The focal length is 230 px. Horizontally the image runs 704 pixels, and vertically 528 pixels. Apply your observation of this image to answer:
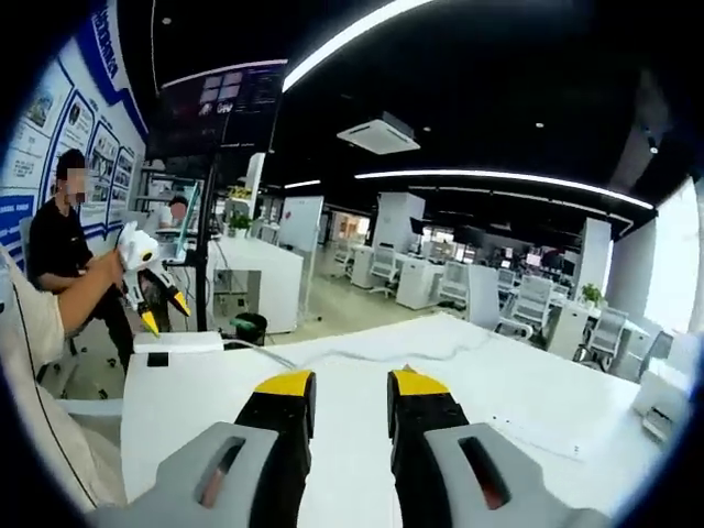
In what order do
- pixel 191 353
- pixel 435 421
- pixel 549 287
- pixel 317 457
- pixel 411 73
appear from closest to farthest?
pixel 435 421, pixel 317 457, pixel 191 353, pixel 411 73, pixel 549 287

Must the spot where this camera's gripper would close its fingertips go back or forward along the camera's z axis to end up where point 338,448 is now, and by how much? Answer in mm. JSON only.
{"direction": "forward", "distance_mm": 134}

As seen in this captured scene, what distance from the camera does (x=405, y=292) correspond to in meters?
3.687

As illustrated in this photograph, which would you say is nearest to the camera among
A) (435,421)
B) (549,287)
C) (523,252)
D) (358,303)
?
(435,421)

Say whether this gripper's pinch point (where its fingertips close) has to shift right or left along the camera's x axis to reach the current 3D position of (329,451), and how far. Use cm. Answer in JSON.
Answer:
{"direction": "left", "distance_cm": 4.3}

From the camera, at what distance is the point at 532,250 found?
3.952 meters

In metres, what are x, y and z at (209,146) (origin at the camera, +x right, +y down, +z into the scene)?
(-0.483, -0.411, 0.602)

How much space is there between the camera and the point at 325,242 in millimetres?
4983

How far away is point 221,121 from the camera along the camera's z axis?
574mm

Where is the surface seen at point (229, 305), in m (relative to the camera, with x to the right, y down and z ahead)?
(-1.271, 0.395, 2.157)

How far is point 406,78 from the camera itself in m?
1.793

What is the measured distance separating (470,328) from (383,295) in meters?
3.406

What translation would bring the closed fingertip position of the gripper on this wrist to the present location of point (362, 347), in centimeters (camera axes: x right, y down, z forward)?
(1.9, 16.2, 48.0)

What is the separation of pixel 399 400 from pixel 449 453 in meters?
0.035

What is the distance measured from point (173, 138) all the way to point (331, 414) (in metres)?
0.987

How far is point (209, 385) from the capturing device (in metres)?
0.319

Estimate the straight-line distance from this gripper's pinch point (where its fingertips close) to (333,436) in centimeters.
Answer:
26.0

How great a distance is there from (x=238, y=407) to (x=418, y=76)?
2746 millimetres

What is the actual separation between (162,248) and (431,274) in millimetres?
3605

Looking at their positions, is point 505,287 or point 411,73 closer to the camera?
point 411,73

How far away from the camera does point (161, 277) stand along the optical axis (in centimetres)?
34.1

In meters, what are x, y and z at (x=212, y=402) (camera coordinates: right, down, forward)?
(-0.229, 0.222, 0.284)

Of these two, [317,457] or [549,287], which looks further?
[549,287]

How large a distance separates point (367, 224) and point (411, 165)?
67.17 inches

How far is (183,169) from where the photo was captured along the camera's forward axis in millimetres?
941

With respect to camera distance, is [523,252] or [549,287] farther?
[523,252]

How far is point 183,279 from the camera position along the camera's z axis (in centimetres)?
147.9
